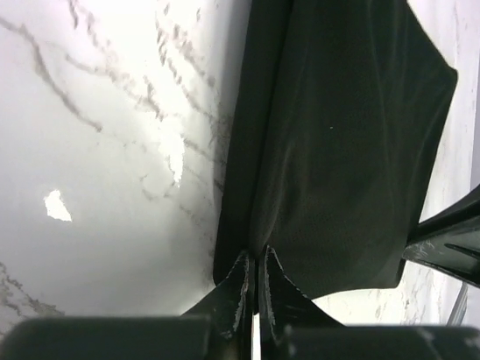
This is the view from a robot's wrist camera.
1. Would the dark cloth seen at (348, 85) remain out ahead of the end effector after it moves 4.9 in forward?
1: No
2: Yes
1
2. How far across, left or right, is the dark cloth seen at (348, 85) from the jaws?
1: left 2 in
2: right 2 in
2
